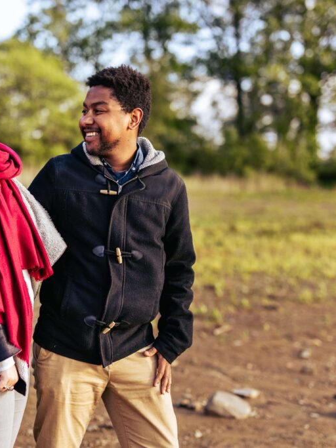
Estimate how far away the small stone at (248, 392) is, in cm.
519.1
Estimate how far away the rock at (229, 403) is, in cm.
477.3
